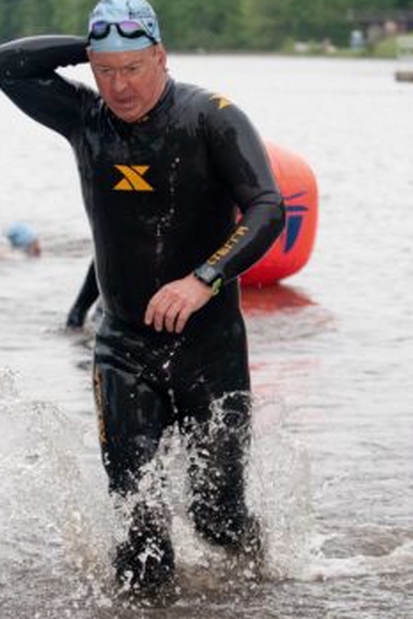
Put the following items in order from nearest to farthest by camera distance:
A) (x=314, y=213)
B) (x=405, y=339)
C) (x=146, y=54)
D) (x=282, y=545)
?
(x=146, y=54), (x=282, y=545), (x=405, y=339), (x=314, y=213)

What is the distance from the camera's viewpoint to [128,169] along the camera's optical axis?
6606mm

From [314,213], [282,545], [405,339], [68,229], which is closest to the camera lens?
[282,545]

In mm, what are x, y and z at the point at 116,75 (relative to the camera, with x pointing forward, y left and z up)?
(6396, 282, 730)

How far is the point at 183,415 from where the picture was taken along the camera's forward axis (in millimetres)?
6827

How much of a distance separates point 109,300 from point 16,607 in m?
1.19

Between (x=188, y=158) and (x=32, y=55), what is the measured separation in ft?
2.09

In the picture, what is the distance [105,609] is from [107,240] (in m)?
1.31

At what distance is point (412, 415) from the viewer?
11.1 m

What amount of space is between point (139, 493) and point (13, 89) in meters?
1.41

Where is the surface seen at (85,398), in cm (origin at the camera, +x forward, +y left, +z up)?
(1168, 68, -50)

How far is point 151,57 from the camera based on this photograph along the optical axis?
254 inches

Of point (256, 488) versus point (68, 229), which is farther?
point (68, 229)

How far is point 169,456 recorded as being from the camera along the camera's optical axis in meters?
6.80

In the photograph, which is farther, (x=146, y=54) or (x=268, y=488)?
(x=268, y=488)

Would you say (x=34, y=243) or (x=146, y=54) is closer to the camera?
(x=146, y=54)

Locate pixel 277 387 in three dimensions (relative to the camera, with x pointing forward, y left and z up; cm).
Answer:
(1206, -41, -45)

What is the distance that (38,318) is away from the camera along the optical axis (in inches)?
597

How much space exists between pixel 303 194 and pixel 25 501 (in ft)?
26.8

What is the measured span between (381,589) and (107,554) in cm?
101

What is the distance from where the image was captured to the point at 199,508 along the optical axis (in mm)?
6997

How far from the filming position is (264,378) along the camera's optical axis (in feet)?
40.7

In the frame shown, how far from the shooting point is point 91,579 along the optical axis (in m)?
7.50
